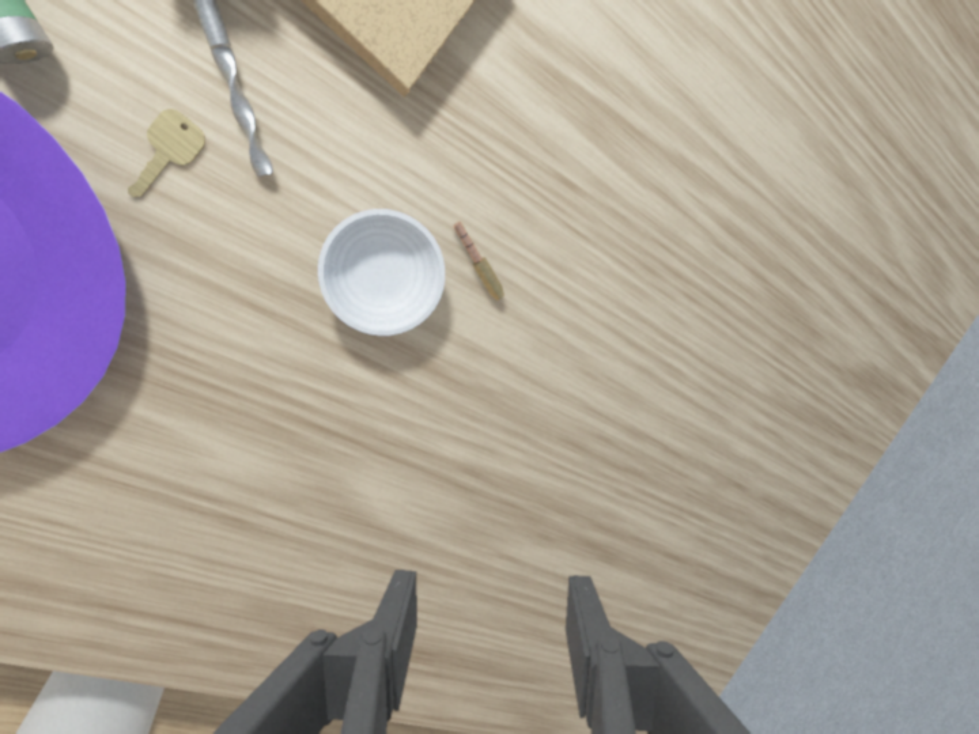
lateral offset of the bowl at pixel (381, 272) from the gripper fingers (cm)? left 7.7
tcp to the drill bit along the approach axis, how far
Measure in cm. Just the number. 15.5
Shift the hand to face the drill bit: how much over and up or down (cm)? left 14.6, then up 20.9
Say the move that gets the fingers lined up with the key. Measure in cm. left 18.4, then up 17.0
do i go right to grab the spot at pixel (792, 329)? Yes.
how far do I still have to push forward to be even with the bowl at pixel (381, 272)
Measure in cm. Just the number. 18.9
How far forward, along the gripper's axis, is the spot at pixel (632, 174) from the tips of the jaws (cm)? Just the number. 24.8
